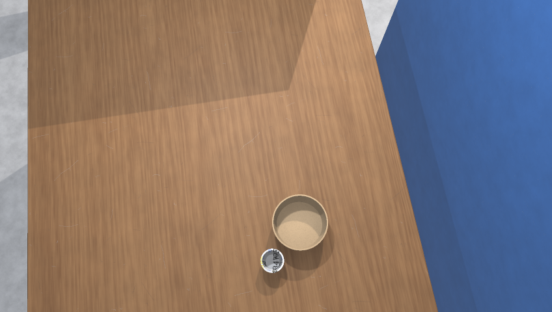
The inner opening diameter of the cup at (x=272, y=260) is 39 mm.
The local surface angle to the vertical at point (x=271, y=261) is 90 degrees.
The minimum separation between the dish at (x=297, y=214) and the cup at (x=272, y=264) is 14 mm.
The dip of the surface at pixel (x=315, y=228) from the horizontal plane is 0 degrees.
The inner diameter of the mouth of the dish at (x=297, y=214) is 104 mm.
